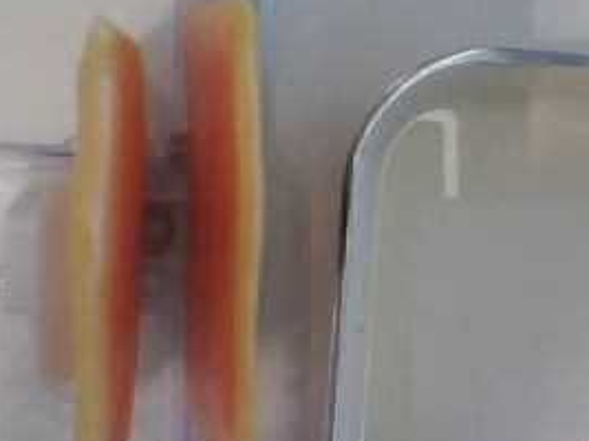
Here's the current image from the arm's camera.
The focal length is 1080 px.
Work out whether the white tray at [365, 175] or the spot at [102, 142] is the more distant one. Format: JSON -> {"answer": "white tray at [365, 175]"}
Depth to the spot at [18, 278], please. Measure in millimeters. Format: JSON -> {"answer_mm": 249}
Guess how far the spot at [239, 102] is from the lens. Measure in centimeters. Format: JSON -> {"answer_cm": 15.2}
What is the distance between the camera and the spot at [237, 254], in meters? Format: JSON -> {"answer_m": 0.160}
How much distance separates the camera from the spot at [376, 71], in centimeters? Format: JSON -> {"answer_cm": 24.6}
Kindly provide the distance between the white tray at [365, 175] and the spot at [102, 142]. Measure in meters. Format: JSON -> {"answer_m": 0.108}
